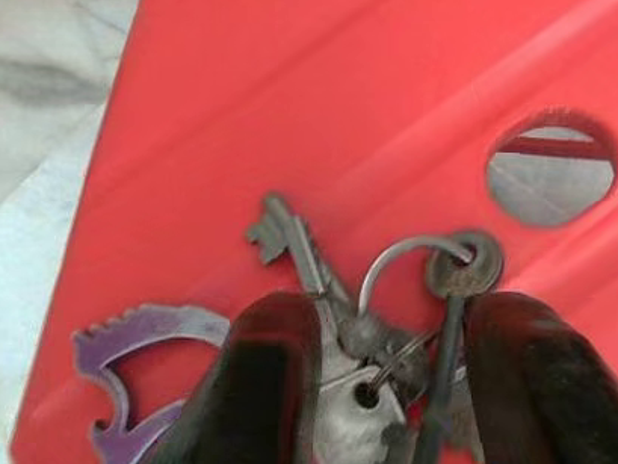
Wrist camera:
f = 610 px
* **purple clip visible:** Yes
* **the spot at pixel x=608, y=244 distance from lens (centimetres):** 12.4
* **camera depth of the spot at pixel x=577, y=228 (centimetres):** 12.8
